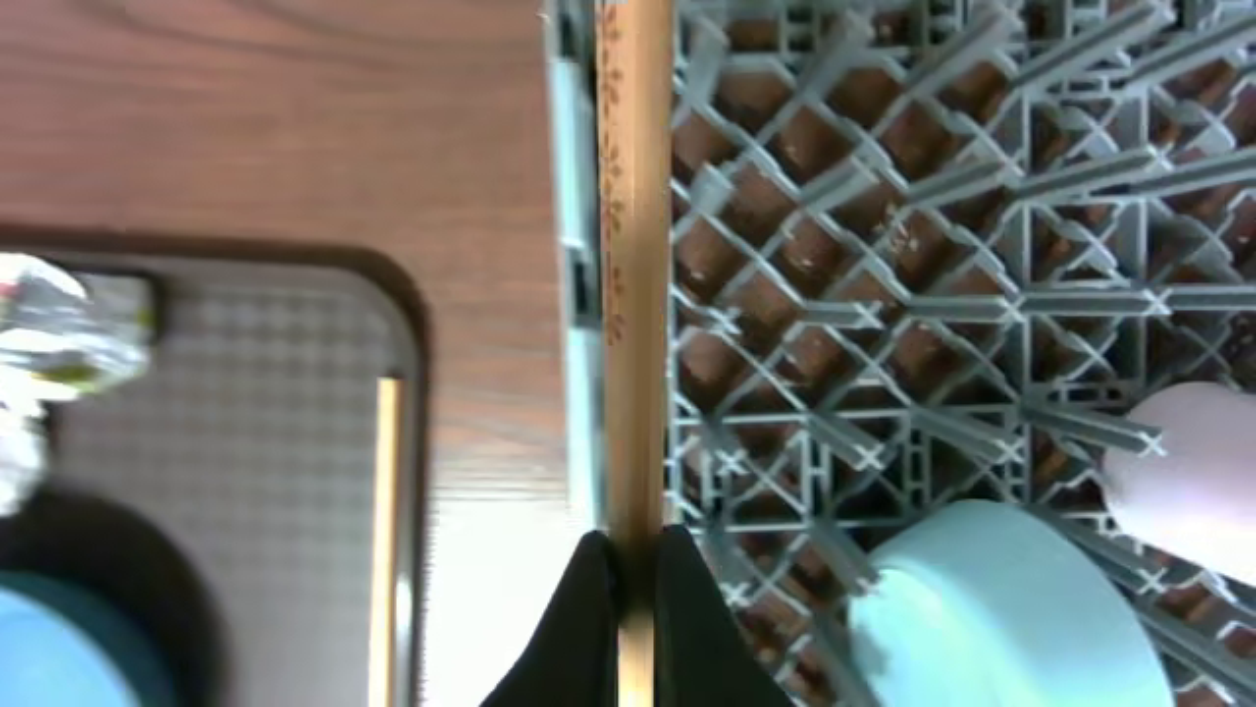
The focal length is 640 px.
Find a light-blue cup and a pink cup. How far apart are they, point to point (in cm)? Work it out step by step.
Light-blue cup: at (992, 598), depth ≈ 21.6 cm
Pink cup: at (1178, 462), depth ≈ 24.8 cm
Difference across the image ≈ 10.1 cm
Depth difference = 24.8 - 21.6 = 3.2 cm
Distance = √(difference across the image² + depth difference²) = √(10.1² + 3.2²) = 10.6 cm
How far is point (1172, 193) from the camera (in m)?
0.30
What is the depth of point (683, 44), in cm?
29.3
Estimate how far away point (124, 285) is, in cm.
32.5
